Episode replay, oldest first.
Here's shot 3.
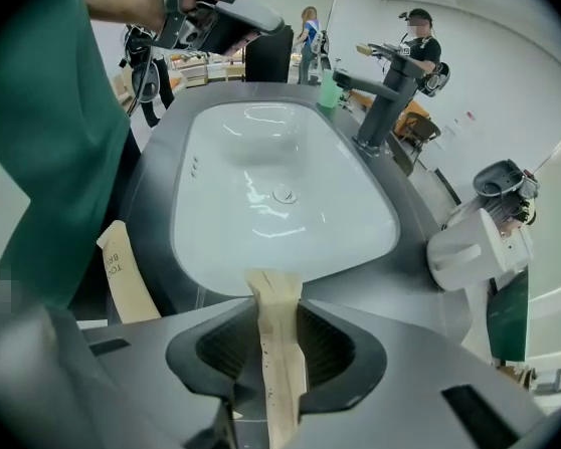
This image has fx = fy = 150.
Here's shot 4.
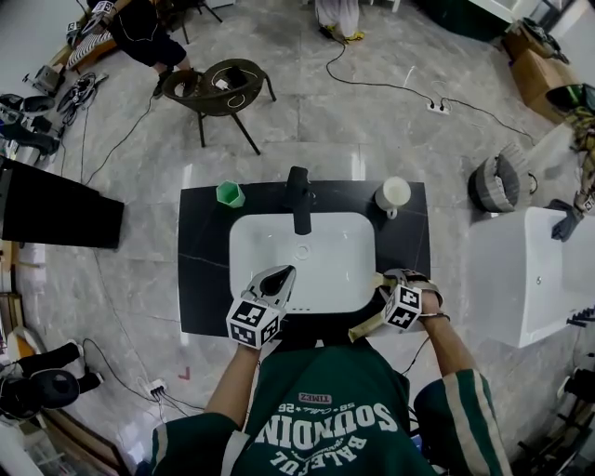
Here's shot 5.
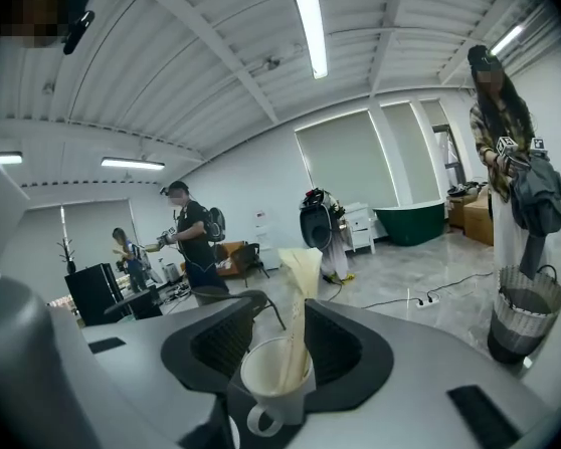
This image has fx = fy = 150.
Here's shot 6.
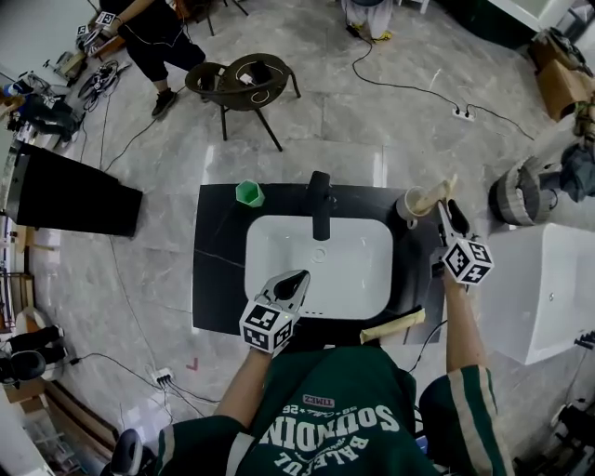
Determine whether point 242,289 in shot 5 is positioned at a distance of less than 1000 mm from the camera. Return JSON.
{"answer": false}
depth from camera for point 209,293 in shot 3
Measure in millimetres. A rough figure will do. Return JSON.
{"answer_mm": 124}
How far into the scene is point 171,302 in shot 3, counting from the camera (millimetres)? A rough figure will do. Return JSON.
{"answer_mm": 113}
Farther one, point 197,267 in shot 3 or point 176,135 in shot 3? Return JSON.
{"answer": "point 176,135 in shot 3"}
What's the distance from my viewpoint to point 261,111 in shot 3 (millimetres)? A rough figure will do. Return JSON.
{"answer_mm": 309}
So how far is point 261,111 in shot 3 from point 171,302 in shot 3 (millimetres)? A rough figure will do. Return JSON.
{"answer_mm": 395}
